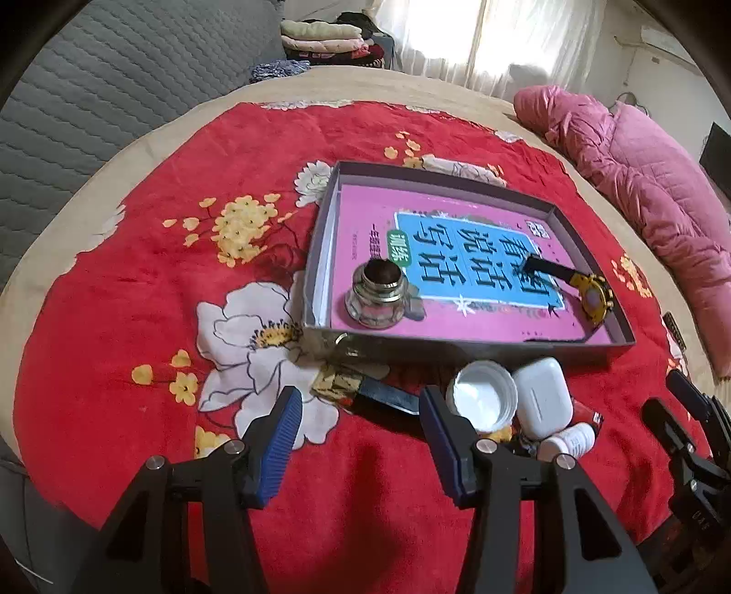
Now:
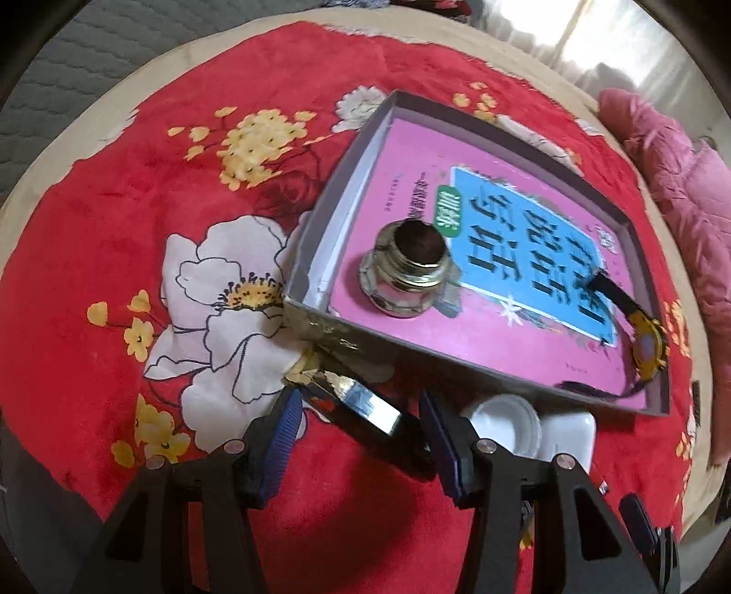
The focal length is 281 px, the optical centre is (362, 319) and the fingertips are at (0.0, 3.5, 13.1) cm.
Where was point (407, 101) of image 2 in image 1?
[348, 168]
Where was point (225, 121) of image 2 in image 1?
[210, 210]
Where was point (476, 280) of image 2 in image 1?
[431, 291]
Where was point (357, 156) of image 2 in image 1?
[323, 222]
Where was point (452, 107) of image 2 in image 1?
[384, 164]
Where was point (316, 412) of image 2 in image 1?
[342, 408]
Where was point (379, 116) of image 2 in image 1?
[331, 187]
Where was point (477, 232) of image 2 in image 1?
[424, 257]
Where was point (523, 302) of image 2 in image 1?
[472, 297]
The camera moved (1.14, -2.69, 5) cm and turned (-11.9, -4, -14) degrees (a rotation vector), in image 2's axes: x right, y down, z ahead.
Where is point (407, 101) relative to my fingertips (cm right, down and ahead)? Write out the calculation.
In image 1: (348, 168)
Lens distortion: too large to triangulate
Depth ≈ 19.5 cm
Right of the camera ≈ 4.1 cm
Down from the camera ≈ -19.8 cm
From the fingertips = (right, down, depth) − fingertips = (4.1, -19.8, 19.5) − (0.0, 3.5, 13.1) = (4.1, -23.3, 6.4) cm
Would closing now pinch that exact spot? no
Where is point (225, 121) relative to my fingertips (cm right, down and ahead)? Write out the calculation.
In image 1: (210, 210)
Lens distortion: too large to triangulate
Depth ≈ 17.0 cm
Right of the camera ≈ -11.5 cm
Down from the camera ≈ -16.6 cm
From the fingertips = (right, down, depth) − fingertips = (-11.5, -16.6, 17.0) − (0.0, 3.5, 13.1) = (-11.5, -20.1, 3.9) cm
Would closing now pinch that exact spot? no
